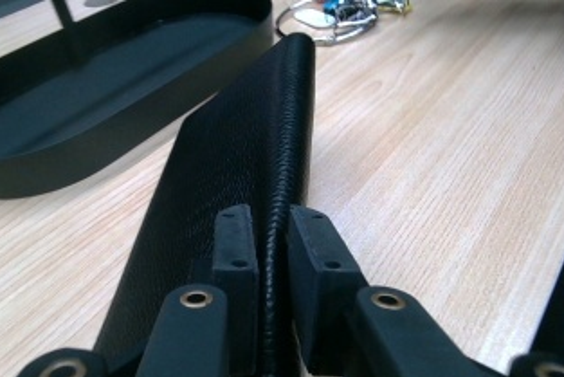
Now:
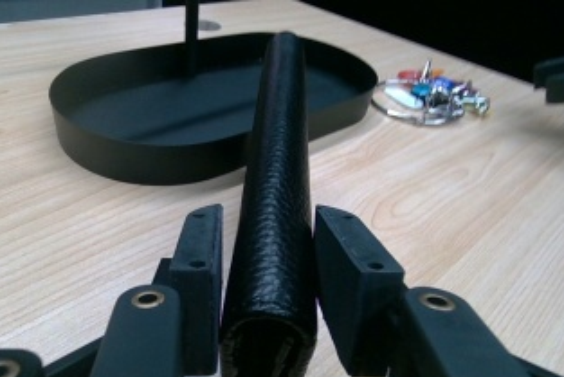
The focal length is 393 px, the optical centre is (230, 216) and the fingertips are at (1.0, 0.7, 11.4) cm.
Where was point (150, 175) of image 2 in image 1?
[40, 183]
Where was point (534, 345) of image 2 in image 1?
[436, 263]
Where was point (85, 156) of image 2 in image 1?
out of view
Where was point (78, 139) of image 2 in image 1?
out of view
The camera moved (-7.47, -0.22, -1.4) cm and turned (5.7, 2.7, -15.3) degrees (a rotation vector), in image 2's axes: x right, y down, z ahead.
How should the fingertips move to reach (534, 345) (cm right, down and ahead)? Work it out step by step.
Match in image 1: (436, 263)
Lens distortion: small
With the camera's turn undone = (436, 263) rotated by (-5.7, -2.7, 15.3) degrees = (393, 352)
Parallax in x = 393 − 534 = -141 px
Pixels from centre = 393 − 230 = 163 px
Depth = (focal length × move right − pixels from centre × move ahead) ÷ parallax = (393 × (-7.47) − 163 × (-1.4)) ÷ (-141) = (-2935.71 − (-228.2)) ÷ (-141) = -2707.51 ÷ (-141) = 19.2 cm
Right of the camera ≈ 15.0 cm
Down from the camera ≈ 6.4 cm
From the fingertips = (right, down, depth) − fingertips = (15.0, 6.4, 19.2) − (1.0, 0.7, 11.4) = (14.0, 5.7, 7.8) cm
Between the fingers? no
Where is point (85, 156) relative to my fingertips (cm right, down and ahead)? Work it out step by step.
Match in image 1: out of view, so can't triangulate
Estimated depth ≈ 24.8 cm
Right of the camera = (x − centre x) × depth ÷ focal length = (85 − 230) × 24.8 ÷ 393 = -9.2 cm
Down from the camera = (y − centre y) × depth ÷ focal length = (156 − 216) × 24.8 ÷ 393 = -3.8 cm
From the fingertips = (right, down, depth) − fingertips = (-9.2, -3.8, 24.8) − (1.0, 0.7, 11.4) = (-10.2, -4.5, 13.4) cm
Between the fingers? no
